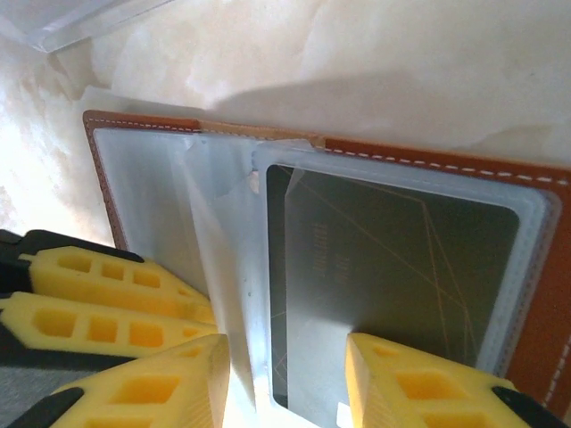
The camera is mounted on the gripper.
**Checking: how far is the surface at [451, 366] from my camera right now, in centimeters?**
roughly 7.0 centimeters

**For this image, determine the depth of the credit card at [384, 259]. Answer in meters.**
roughly 0.079 meters

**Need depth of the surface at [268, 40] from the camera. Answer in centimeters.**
roughly 8.4 centimeters

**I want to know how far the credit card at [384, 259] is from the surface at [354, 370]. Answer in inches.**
roughly 1.1 inches

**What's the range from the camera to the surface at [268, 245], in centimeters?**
roughly 9.9 centimeters

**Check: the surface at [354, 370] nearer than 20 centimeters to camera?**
yes

